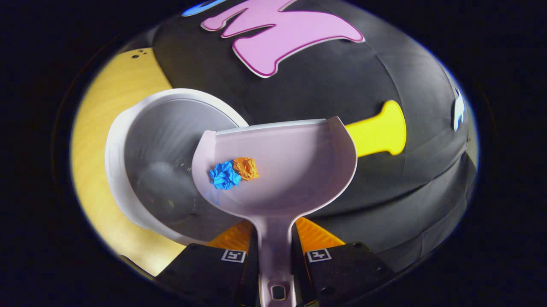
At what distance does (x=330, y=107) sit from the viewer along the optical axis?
12.08 inches

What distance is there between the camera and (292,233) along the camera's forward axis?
0.327ft

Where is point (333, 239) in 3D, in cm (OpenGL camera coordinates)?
(4.6, -7.3, -8.0)

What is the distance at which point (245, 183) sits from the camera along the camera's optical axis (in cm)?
17.5

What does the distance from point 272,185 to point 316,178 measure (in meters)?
0.058

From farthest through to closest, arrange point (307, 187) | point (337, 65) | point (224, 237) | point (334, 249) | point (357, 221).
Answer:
1. point (357, 221)
2. point (337, 65)
3. point (307, 187)
4. point (224, 237)
5. point (334, 249)

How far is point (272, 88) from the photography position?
1.018ft

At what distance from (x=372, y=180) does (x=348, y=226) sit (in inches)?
8.52

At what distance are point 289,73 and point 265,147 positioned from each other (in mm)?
237

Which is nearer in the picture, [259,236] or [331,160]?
[259,236]

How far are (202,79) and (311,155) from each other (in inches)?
16.31

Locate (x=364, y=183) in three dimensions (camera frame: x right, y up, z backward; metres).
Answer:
(0.324, -0.109, -0.405)

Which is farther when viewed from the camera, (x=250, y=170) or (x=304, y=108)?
(x=304, y=108)

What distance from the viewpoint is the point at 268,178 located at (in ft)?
0.577

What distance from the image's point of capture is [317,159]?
178 mm

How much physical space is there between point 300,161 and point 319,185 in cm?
4.4

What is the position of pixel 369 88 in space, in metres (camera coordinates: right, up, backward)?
(0.244, 0.200, -0.242)

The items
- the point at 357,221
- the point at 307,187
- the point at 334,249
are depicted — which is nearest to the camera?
the point at 334,249

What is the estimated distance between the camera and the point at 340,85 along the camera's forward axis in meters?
0.266

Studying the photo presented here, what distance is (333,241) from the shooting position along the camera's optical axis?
0.254 ft

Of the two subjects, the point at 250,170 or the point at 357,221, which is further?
the point at 357,221

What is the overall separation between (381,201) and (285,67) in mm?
636

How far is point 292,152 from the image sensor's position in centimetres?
18.5
